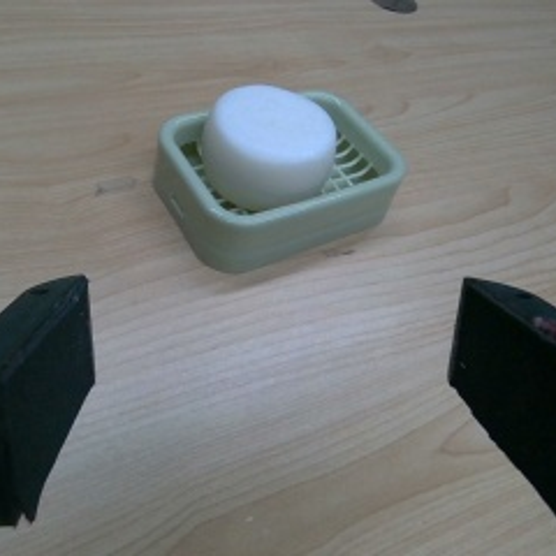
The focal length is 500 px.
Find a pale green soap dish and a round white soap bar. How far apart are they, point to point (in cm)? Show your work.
Pale green soap dish: at (239, 239), depth ≈ 23.1 cm
Round white soap bar: at (269, 133), depth ≈ 23.5 cm
Offset in the image plane ≈ 5.2 cm
Depth offset = 23.5 − 23.1 = 0.4 cm
Total distance = √(offset in the image plane² + depth offset²) = √(5.2² + 0.4²) = 5.2 cm
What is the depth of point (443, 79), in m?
0.401
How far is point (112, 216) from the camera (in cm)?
25.9
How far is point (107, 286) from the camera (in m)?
0.233
